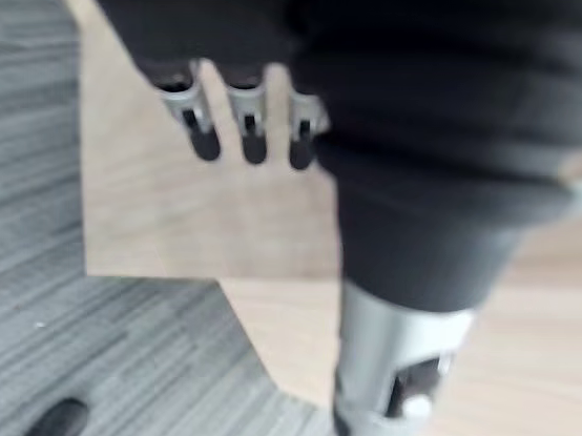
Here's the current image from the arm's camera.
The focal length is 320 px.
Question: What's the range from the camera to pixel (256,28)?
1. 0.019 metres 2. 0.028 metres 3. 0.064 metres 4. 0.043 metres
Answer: 3

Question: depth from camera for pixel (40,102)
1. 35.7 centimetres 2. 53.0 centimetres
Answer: 2

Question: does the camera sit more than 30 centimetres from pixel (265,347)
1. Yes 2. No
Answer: 1

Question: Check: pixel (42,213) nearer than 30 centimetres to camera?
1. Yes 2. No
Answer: 2

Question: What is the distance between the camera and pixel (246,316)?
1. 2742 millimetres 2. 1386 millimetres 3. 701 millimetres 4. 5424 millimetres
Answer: 3

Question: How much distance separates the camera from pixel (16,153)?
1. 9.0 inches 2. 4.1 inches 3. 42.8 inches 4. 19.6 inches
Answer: 4

